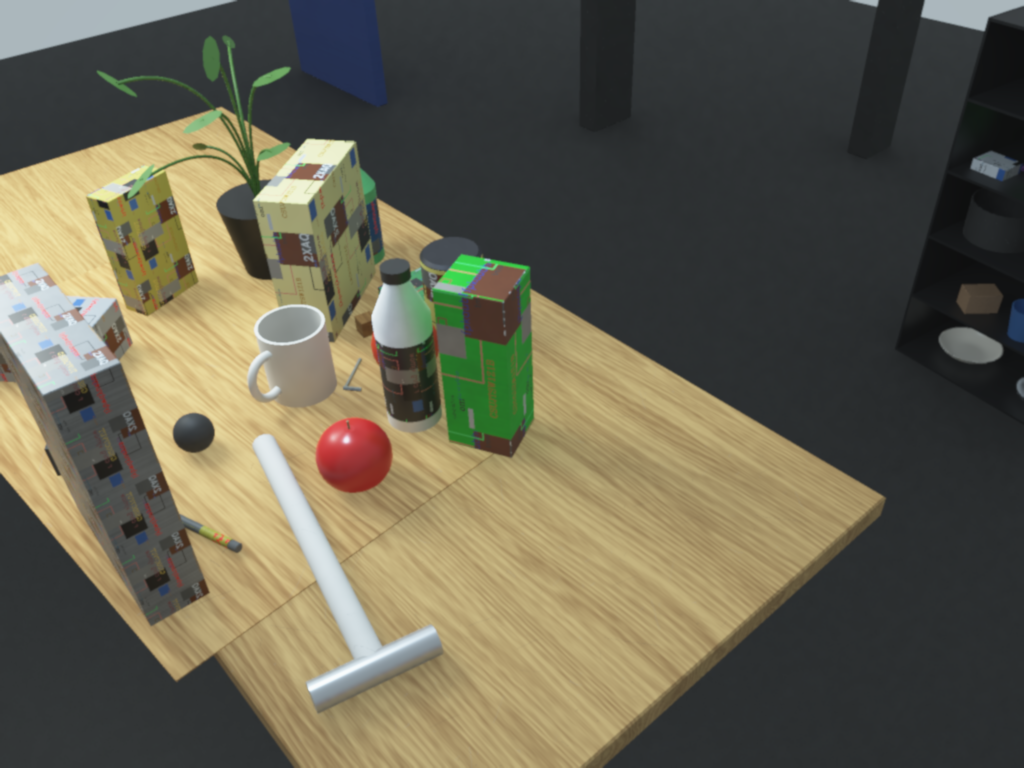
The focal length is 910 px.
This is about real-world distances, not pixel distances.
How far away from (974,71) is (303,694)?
79.51 inches

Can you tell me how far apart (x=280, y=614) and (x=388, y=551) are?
11.3 centimetres

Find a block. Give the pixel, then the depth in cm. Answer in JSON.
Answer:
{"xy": [364, 324], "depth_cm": 112.1}

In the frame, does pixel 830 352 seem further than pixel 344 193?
Yes

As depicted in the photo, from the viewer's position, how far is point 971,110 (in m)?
2.117

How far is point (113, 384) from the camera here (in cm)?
66.6

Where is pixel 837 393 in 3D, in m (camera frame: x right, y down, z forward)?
(0.859, 0.025, 2.401)

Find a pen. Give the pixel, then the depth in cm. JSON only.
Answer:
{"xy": [211, 534], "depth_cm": 87.1}

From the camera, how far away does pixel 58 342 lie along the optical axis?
68.4 cm

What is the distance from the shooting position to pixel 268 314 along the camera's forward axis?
1.020m

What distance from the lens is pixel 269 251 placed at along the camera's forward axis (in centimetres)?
105.5

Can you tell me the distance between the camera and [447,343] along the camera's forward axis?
886mm

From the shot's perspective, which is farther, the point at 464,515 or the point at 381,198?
the point at 381,198

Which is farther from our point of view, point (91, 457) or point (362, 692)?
point (362, 692)

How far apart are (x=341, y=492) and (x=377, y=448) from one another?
0.236 ft

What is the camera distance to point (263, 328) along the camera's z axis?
40.11 inches

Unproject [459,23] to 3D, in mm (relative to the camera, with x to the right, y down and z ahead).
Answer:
(-283, -1946, 4913)

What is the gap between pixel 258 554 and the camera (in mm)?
862

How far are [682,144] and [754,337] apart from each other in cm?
130.8
